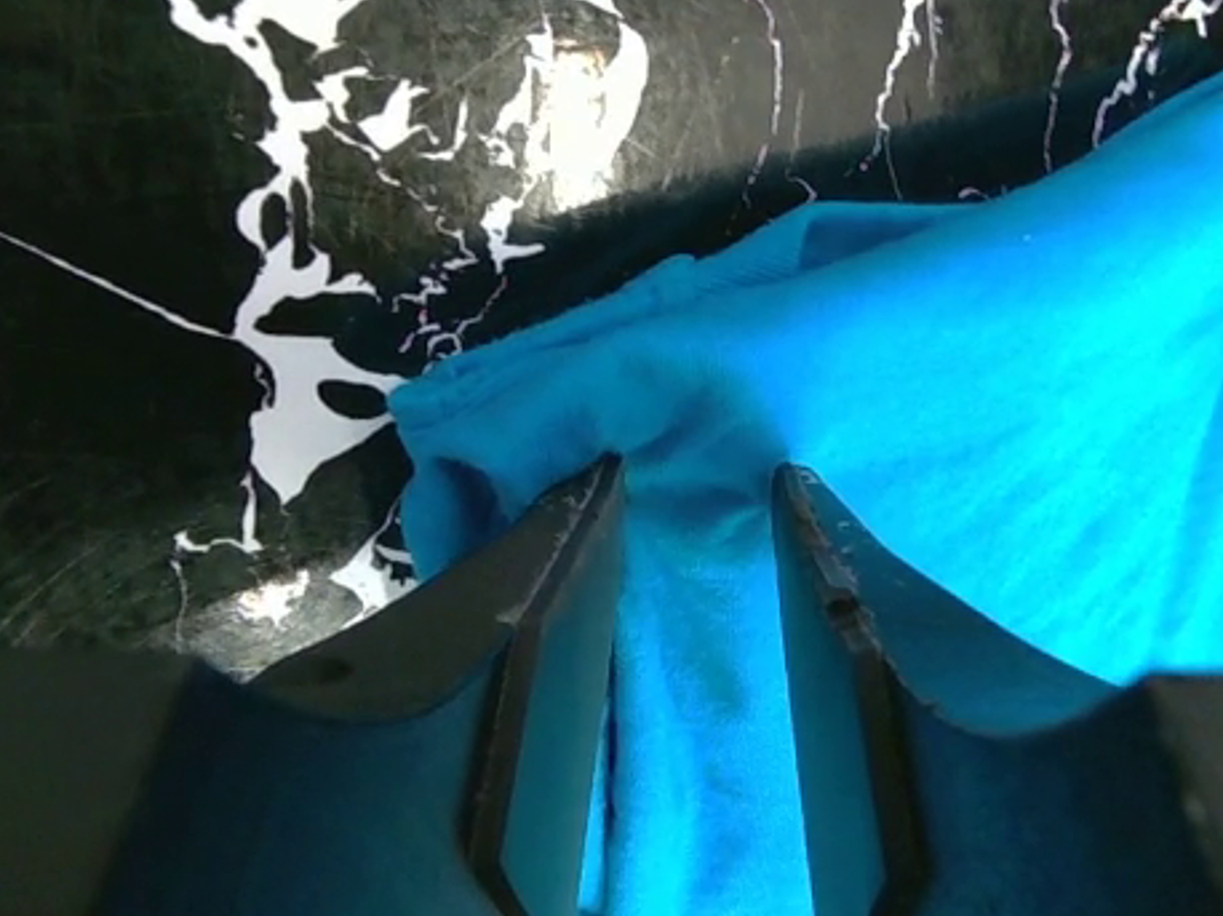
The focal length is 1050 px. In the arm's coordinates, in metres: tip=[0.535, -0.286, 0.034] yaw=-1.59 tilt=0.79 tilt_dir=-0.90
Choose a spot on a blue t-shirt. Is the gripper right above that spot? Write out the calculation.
Blue t-shirt: at (994, 415)
Going straight down, the gripper lands at: (690, 478)
Error right in the image ≈ 0.061 m
Error up in the image ≈ -0.005 m, after correcting for the viewing angle (in raw pixels, the point is above the landing spot)
Image right, in the arm's axes = (cos(yaw), sin(yaw)) = (cos(-1.59), sin(-1.59)) = (-0.019, -1.000)
Image up, in the arm's axes = (-sin(yaw), cos(yaw)) = (1.000, -0.019)
Move = error right · image right + error up · image up = 0.061 · (-0.019, -1.000) + (-0.005) · (1.000, -0.019) = (-0.006, -0.061) m
Goal = tip + move = (0.535, -0.286) + (-0.006, -0.061) = (0.529, -0.347) m
Length of the move = √((-0.006)² + (-0.061)²) = 0.061 m
Lined up (within 0.02 m)? 0.061 ≥ 0.02, so no
